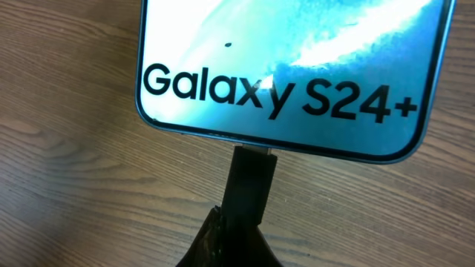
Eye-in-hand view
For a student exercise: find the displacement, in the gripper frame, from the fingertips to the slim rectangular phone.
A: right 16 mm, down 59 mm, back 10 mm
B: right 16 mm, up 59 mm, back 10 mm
B
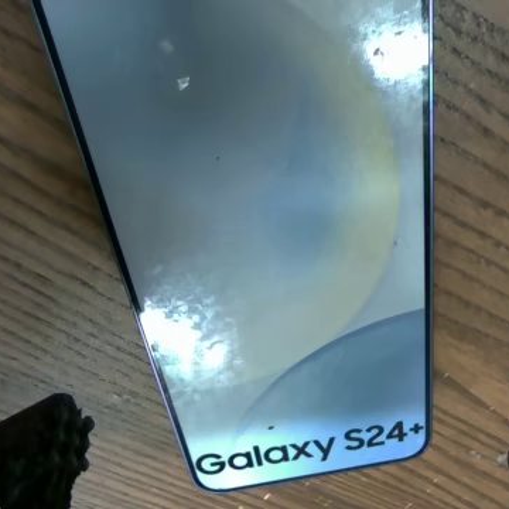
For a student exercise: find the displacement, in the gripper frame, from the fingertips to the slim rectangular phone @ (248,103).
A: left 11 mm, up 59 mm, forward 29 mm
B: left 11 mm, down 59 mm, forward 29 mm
A
